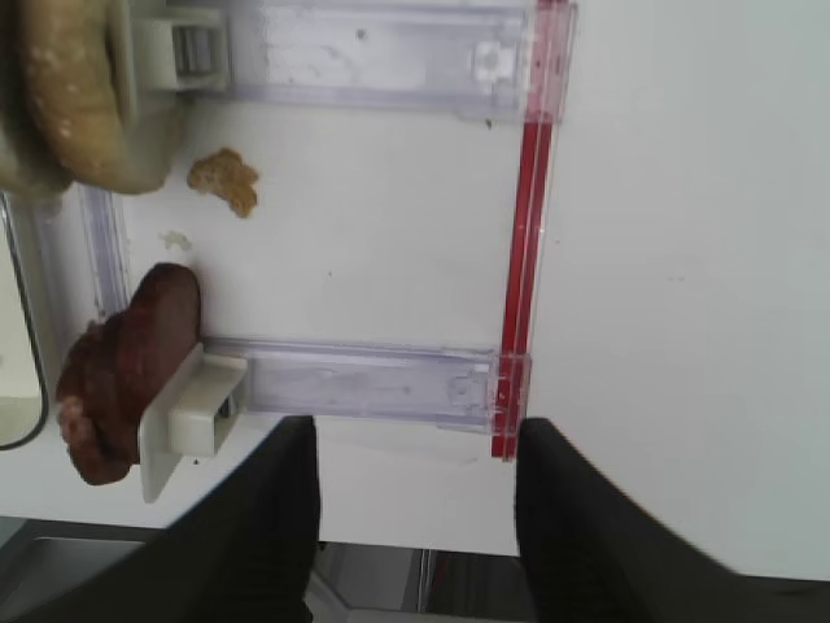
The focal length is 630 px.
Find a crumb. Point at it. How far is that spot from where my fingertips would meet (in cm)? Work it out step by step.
Where the fingertips would meet: at (417, 467), depth ≈ 11.9 cm
Crumb: at (223, 175), depth ≈ 23.6 cm
Forward = object depth - fingertip depth = 23.6 - 11.9 = 11.7 cm
Right of the fingertips ≈ -7.2 cm
Down from the fingertips ≈ -7.6 cm
Straight-line distance = sqrt(forward^2 + right^2 + down^2) = sqrt(11.7^2 + (-7.2)^2 + (-7.6)^2) = 15.7 cm
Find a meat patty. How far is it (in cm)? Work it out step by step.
Location: (122, 362)
Opposite edges: (75, 463), (174, 265)
Size in pixels = sqrt((174 - 75)^2 + (463 - 265)^2) = 221 px
True size ≈ 7.5 cm
Distance from the camera = focal length * true size / size in pixels = 630 * 7.5 / 221 = 21.4 cm
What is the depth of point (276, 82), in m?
0.224
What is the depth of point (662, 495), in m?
0.282
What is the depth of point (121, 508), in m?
0.302
